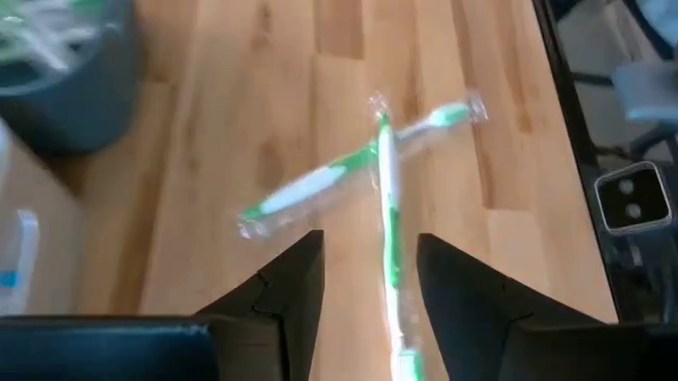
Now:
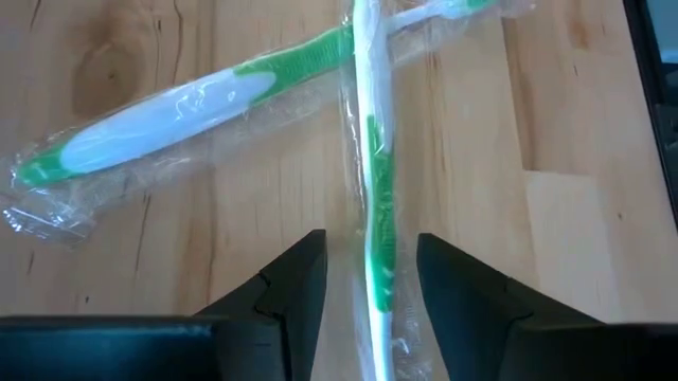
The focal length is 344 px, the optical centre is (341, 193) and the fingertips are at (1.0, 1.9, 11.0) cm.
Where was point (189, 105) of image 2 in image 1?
[308, 183]
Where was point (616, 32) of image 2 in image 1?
[552, 123]
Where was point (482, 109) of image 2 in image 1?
[458, 175]
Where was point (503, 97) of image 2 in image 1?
[472, 168]
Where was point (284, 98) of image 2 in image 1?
[351, 180]
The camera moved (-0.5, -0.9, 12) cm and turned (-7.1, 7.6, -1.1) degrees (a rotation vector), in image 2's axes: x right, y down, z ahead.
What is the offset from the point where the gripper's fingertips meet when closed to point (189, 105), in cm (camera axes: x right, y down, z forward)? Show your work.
Match in image 1: (308, 183)
Lens distortion: small
Without the rotation = (308, 183) rotated by (7.1, -7.6, 1.1) degrees = (261, 138)
Disparity in x = 261 - 189 = 72 px
Pixels from centre = 261 - 341 = -80 px
Depth = (focal length * move right - pixels from centre * move ahead) / disparity = (344 * (-0.5) - (-80) * 12) / 72 = (-172 - (-960)) / 72 = 788 / 72 = 10.9 cm
Right of the camera = (x - centre x) * depth / focal length = (189 - 341) * 10.9 / 344 = -4.8 cm
Down from the camera = (y - centre y) * depth / focal length = (105 - 193) * 10.9 / 344 = -2.8 cm
From the fingertips = (right, down, depth) - fingertips = (-4.8, -2.8, 10.9) - (1.0, 1.9, 11.0) = (-5.8, -4.7, -0.1) cm
Would the fingertips close on that exact spot? no
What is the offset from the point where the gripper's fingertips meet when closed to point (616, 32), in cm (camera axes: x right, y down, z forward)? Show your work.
Match in image 1: (552, 123)
Lens distortion: small
Without the rotation = (552, 123) rotated by (7.1, -7.6, 1.1) degrees = (501, 87)
Disparity in x = 501 - 616 = -115 px
Pixels from centre = 501 - 341 = 160 px
Depth = (focal length * move right - pixels from centre * move ahead) / disparity = (344 * (-0.5) - 160 * 12) / (-115) = (-172 - 1920) / (-115) = -2092 / (-115) = 18.2 cm
Right of the camera ~ 14.8 cm
Down from the camera ~ -8.7 cm
From the fingertips = (right, down, depth) - fingertips = (14.8, -8.7, 18.2) - (1.0, 1.9, 11.0) = (13.8, -10.6, 7.2) cm
Would the fingertips close on that exact spot? no
